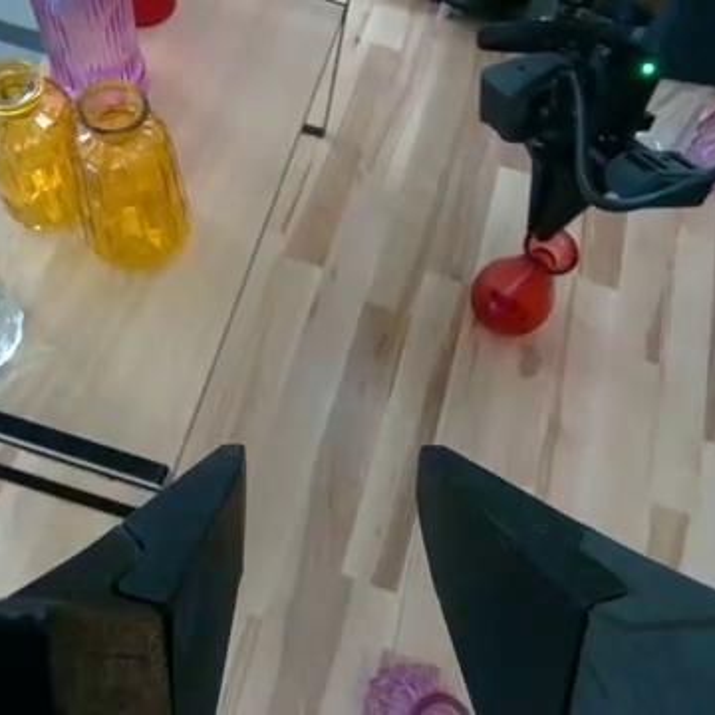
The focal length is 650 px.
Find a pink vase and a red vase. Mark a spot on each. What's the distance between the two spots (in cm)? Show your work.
Pink vase: at (100, 60), depth: about 41.3 cm
Red vase: at (513, 281), depth: about 52.0 cm
Gap across the image: about 33.1 cm
Depth gap = 52.0 - 41.3 = 10.7 cm
Total distance = sqrt(gap across the image^2 + depth gap^2) = sqrt(33.1^2 + 10.7^2) = 34.8 cm
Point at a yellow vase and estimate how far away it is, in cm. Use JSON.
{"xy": [20, 122], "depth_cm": 33.9}
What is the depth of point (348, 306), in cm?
57.3
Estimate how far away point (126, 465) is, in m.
0.329
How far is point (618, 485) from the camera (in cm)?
52.5
